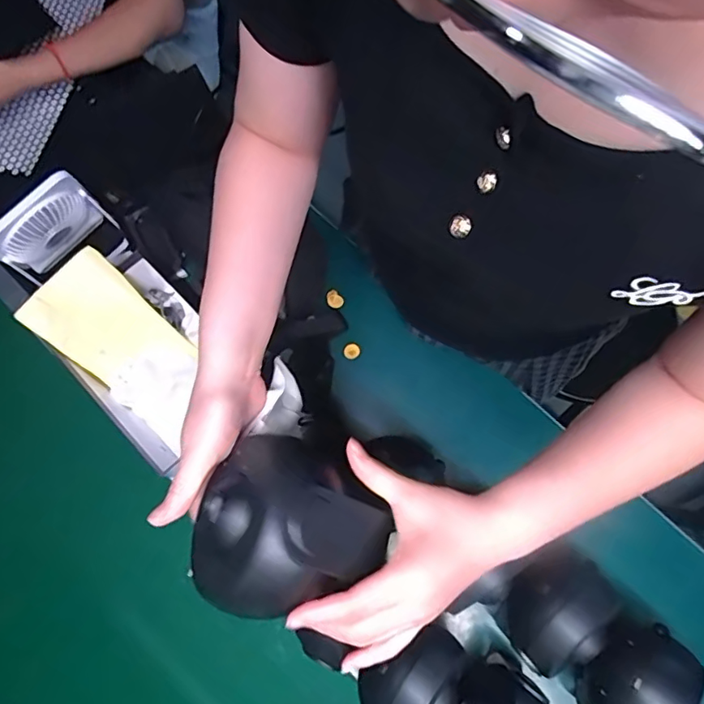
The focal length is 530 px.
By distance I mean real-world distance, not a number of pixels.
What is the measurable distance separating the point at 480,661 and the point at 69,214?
71.4cm

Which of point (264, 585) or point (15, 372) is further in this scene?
point (15, 372)

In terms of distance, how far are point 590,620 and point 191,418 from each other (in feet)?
1.362

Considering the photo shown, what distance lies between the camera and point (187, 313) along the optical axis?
0.685 metres

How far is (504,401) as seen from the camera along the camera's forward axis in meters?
0.635

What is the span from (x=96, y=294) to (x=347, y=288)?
0.302 metres

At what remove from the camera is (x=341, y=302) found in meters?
0.697

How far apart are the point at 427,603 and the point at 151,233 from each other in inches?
23.60

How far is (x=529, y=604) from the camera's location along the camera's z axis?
0.526 meters

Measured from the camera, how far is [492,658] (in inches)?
23.43

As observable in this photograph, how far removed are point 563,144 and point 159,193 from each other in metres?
0.601

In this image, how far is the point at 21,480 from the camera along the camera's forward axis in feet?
3.404

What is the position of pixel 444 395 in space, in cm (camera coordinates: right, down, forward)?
(11.6, 5.5, 66.5)

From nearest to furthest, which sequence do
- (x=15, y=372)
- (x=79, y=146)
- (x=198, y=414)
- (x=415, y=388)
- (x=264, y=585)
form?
(x=264, y=585) < (x=198, y=414) < (x=415, y=388) < (x=79, y=146) < (x=15, y=372)

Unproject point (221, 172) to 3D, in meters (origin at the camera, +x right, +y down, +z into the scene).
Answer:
(-0.104, -0.143, 0.420)

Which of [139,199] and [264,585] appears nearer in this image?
[264,585]

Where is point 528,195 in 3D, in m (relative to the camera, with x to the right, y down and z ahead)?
(0.088, -0.078, 0.263)

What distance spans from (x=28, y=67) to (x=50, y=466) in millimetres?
740

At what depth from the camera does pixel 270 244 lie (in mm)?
413

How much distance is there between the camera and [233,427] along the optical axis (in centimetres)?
36.9

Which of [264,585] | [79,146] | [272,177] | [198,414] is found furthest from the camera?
[79,146]

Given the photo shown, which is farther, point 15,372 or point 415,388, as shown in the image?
point 15,372

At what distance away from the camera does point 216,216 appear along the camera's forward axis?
0.415m
